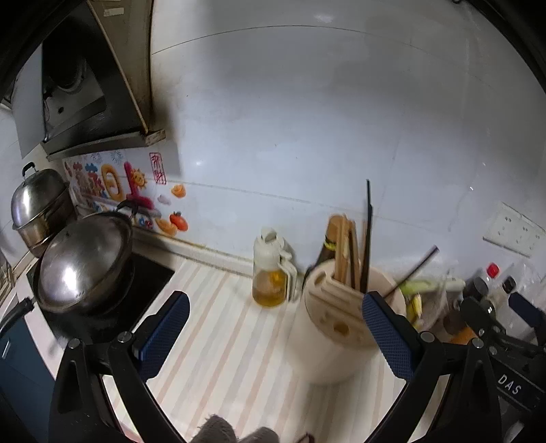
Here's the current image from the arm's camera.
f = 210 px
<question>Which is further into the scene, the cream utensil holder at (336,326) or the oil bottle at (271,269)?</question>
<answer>That's the oil bottle.</answer>
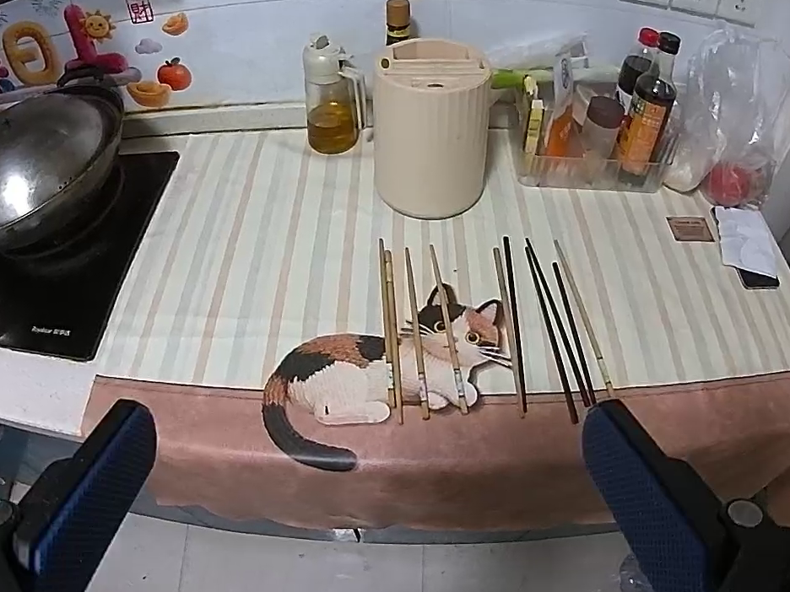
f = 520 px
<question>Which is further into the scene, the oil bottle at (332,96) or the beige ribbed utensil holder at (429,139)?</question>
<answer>That's the oil bottle.</answer>
